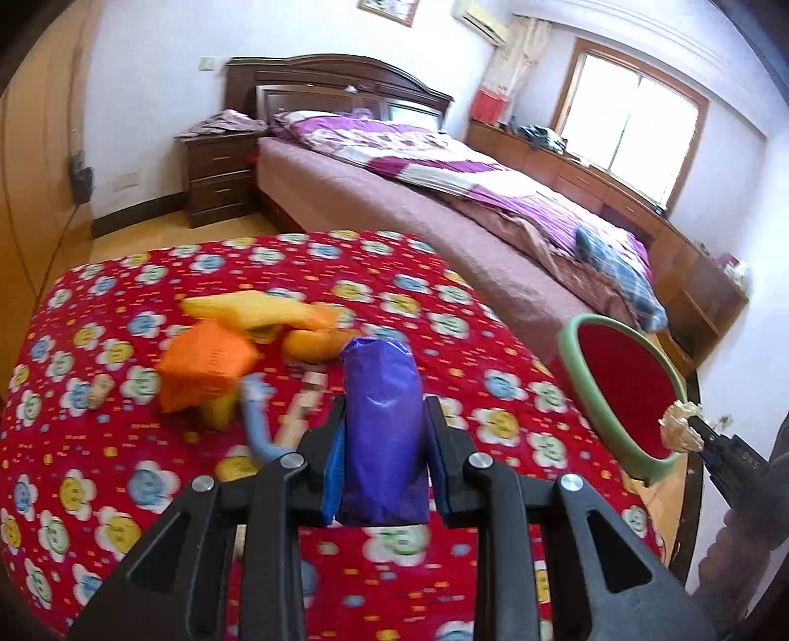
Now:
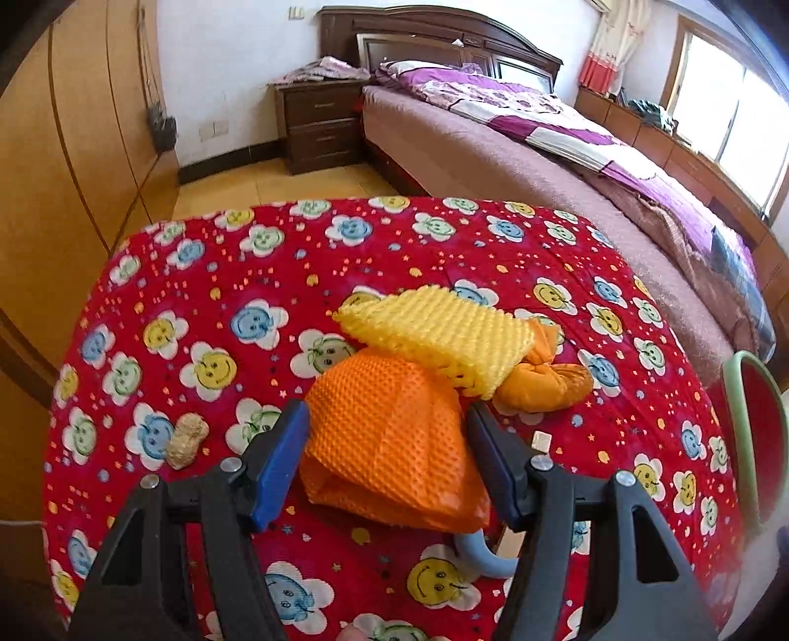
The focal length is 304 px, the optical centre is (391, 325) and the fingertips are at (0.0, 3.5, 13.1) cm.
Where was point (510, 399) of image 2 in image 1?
[288, 351]
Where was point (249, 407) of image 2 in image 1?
[136, 370]
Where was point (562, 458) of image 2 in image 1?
[340, 392]
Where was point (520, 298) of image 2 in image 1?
[319, 294]
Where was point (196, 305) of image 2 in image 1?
[108, 317]
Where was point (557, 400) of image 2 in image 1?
[321, 347]
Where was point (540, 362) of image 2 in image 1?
[316, 329]
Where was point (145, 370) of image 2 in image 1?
[76, 358]
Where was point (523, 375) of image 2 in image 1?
[296, 336]
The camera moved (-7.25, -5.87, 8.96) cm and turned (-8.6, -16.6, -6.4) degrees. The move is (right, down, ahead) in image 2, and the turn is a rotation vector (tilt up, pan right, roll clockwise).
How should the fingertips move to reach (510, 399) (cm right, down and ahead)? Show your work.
Same point in image 1: (288, 351)
Lens distortion: too large to triangulate
Estimated depth ≈ 14.7 cm
Right of the camera ≈ 6.2 cm
Down from the camera ≈ 3.8 cm
From the fingertips = (right, down, depth) − fingertips = (6.2, 3.8, 14.7) − (0.0, 3.5, 13.1) = (6.2, 0.3, 1.6) cm
Would the fingertips close on that exact spot? no
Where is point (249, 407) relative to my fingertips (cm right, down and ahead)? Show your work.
Same point in image 1: (136, 370)
Lens distortion: noticeable, but triangulation still works here
Corrected for the turn = (136, 370) rotated by (8.6, 16.6, 6.4) degrees = (260, 301)
Shift in y = 301 − 407 = -106 px
Pixels from centre = 301 − 325 = -24 px
Depth = (focal length × move down − pixels from centre × move ahead) ÷ shift = (304 × (-5.87) − (-24) × 8.96) ÷ (-106) = (-1784.48 − (-215.04)) ÷ (-106) = -1569.44 ÷ (-106) = 14.8 cm
Right of the camera ≈ -7.8 cm
Down from the camera ≈ 4.4 cm
From the fingertips = (right, down, depth) − fingertips = (-7.8, 4.4, 14.8) − (0.0, 3.5, 13.1) = (-7.8, 0.9, 1.7) cm
Would the fingertips close on that exact spot? no
